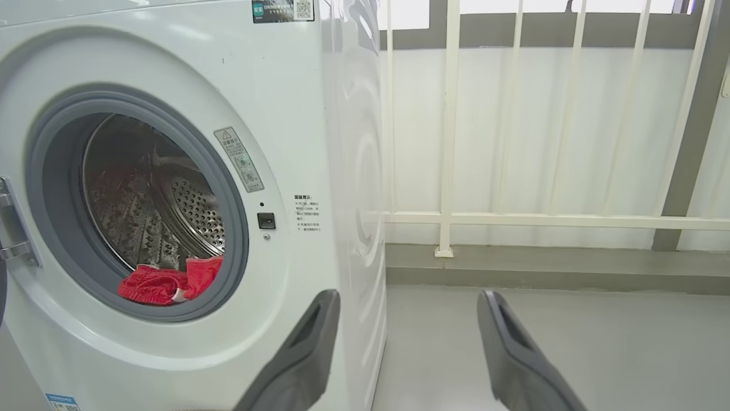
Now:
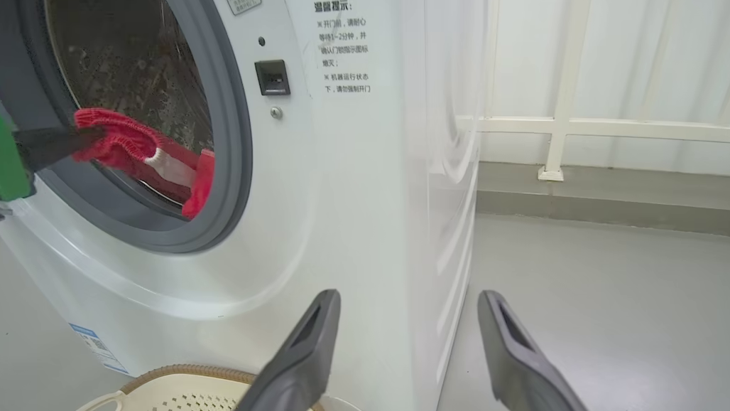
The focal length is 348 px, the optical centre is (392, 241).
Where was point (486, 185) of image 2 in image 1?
[394, 262]
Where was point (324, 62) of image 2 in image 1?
[297, 218]
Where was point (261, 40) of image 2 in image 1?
[261, 204]
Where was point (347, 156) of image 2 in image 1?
[306, 259]
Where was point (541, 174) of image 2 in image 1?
[436, 252]
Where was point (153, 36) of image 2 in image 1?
[139, 161]
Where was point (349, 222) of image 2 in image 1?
[306, 293]
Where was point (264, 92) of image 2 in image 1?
[261, 227]
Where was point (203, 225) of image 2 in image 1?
[203, 301]
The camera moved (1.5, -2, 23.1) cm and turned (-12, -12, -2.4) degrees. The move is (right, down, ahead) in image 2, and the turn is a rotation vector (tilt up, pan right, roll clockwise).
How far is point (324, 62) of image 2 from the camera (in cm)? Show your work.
Same point in image 1: (297, 218)
Lens distortion: small
Corrected for the turn = (297, 218) rotated by (12, 12, 2.4) degrees = (373, 142)
Disparity in y = 142 - 62 = 80 px
Pixels from centre = 142 - 241 = -99 px
Depth = (focal length · move down - pixels from centre · move ahead) / disparity = (348 · (-2) - (-99) · 23.1) / 80 = (-696 - (-2286.9)) / 80 = 1590.9 / 80 = 19.9 cm
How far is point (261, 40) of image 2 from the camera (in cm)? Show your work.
Same point in image 1: (261, 204)
Lens distortion: small
Corrected for the turn = (261, 204) rotated by (12, 12, 2.4) degrees = (339, 127)
Disparity in y = 127 - 40 = 87 px
Pixels from centre = 127 - 241 = -114 px
Depth = (focal length · move down - pixels from centre · move ahead) / disparity = (348 · (-2) - (-114) · 23.1) / 87 = (-696 - (-2633.4)) / 87 = 1937.4 / 87 = 22.3 cm
